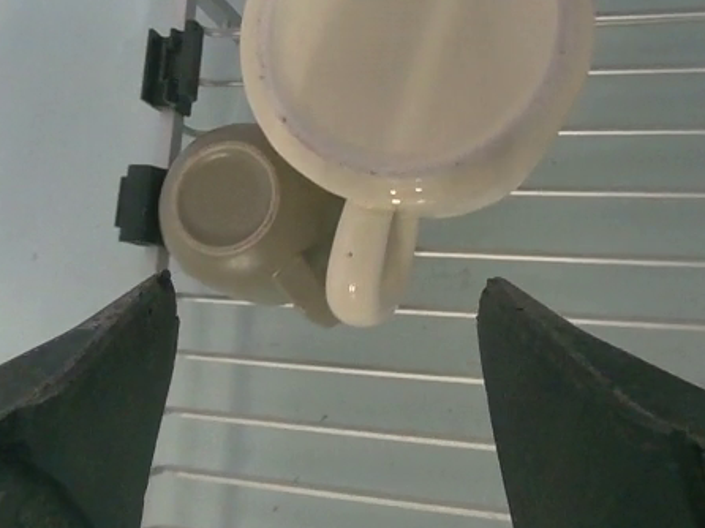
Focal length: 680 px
**Which vertical direction in the frame gets the white cup at 418,38 over to the small beige cup at 250,217?**
down

**Horizontally speaking, would a leftward step take the gripper away from the small beige cup at 250,217? True or false?**
false

**Toward the small beige cup at 250,217: must the white cup at 418,38 shift left or right in the frame?**
left

**Will moving the gripper forward by 4 cm overshoot the white cup at 418,38 at the fingertips? True or false?**
false

